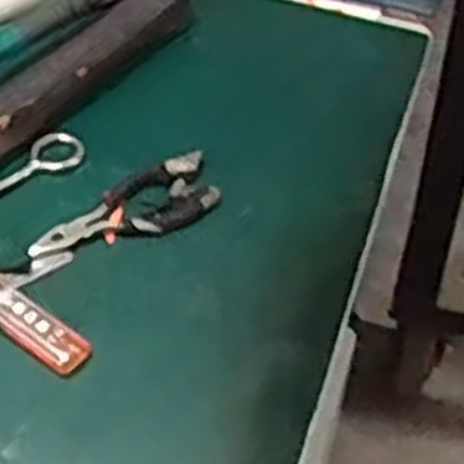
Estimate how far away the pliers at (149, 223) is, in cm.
59.5
